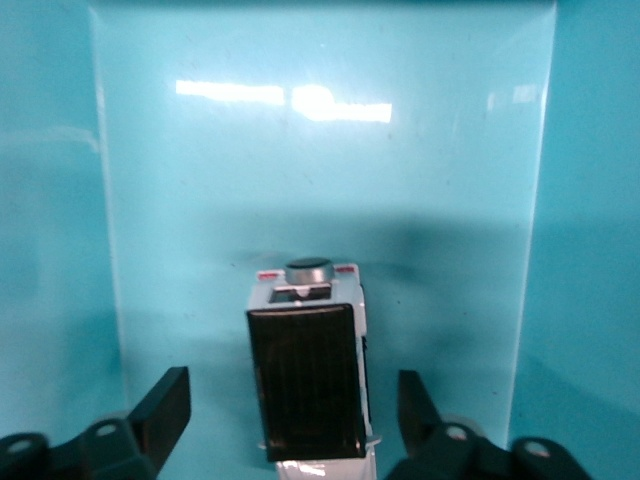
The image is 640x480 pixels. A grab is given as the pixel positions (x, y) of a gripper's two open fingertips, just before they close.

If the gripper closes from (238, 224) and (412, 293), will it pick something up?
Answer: No

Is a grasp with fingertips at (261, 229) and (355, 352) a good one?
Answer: No

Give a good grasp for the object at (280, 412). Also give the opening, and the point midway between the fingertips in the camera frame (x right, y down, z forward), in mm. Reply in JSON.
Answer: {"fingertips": [[244, 347], [385, 338]], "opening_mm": 67, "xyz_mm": [-4, 48, 183]}

